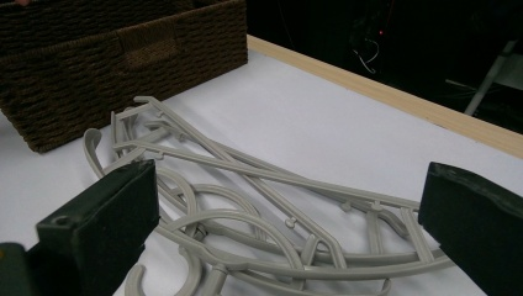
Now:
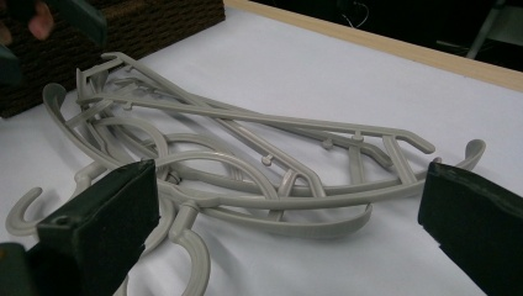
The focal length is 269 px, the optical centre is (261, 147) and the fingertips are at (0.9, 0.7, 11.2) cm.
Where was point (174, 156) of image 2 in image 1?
[203, 213]
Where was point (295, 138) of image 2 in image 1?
[316, 197]
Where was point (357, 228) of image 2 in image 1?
out of view
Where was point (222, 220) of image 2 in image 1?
[249, 283]
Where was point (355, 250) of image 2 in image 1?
out of view
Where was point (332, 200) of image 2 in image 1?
[352, 274]
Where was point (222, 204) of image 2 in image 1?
[249, 268]
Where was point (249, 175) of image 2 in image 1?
[274, 239]
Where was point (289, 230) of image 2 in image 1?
out of view
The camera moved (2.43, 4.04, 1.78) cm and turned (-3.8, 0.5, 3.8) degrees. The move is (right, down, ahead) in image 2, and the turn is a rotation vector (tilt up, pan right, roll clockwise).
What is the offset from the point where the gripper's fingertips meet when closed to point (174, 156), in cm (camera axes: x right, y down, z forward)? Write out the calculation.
Same point in image 1: (203, 213)
Lens distortion: small
Without the rotation = (203, 213) rotated by (3.8, -0.5, -3.8) degrees = (205, 198)
Shift in y = 198 − 156 = 42 px
Pixels from centre = 198 − 147 = 51 px
Depth = (focal length × move down − pixels from centre × move ahead) / shift = (269 × 4.04 − 51 × 1.78) / 42 = (1086.76 − 90.78) / 42 = 995.98 / 42 = 23.7 cm
Right of the camera = (x − centre x) × depth / focal length = (174 − 261) × 23.7 / 269 = -7.7 cm
Down from the camera = (y − centre y) × depth / focal length = (156 − 147) × 23.7 / 269 = 0.8 cm
Offset = (right, down, depth) − fingertips = (-7.7, 0.8, 23.7) − (0.9, 0.7, 11.2) = (-8.6, 0.1, 12.5) cm
Would closing now pinch that exact spot? no
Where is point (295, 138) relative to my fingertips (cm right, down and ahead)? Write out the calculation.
Same point in image 1: (316, 197)
Lens distortion: small
Without the rotation = (316, 197) rotated by (3.8, -0.5, -3.8) degrees = (316, 175)
Shift in y = 175 − 138 = 37 px
Pixels from centre = 175 − 147 = 28 px
Depth = (focal length × move down − pixels from centre × move ahead) / shift = (269 × 4.04 − 28 × 1.78) / 37 = (1086.76 − 49.84) / 37 = 1036.92 / 37 = 28.0 cm
Right of the camera = (x − centre x) × depth / focal length = (295 − 261) × 28.0 / 269 = 3.5 cm
Down from the camera = (y − centre y) × depth / focal length = (138 − 147) × 28.0 / 269 = -0.9 cm
Offset = (right, down, depth) − fingertips = (3.5, -0.9, 28.0) − (0.9, 0.7, 11.2) = (2.6, -1.6, 16.8) cm
Would closing now pinch that exact spot? no
